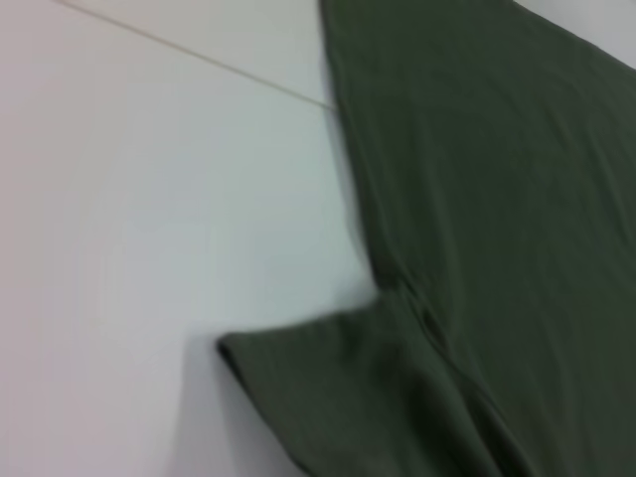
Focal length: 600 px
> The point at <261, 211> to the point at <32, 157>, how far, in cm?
approximately 10.0 centimetres
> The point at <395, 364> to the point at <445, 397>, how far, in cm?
approximately 2.5 centimetres
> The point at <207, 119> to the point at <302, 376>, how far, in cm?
approximately 14.0 centimetres
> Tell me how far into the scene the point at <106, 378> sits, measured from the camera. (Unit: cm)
approximately 20.4 centimetres
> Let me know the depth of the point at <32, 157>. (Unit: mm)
approximately 238 millimetres
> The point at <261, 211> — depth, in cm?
approximately 28.6 centimetres
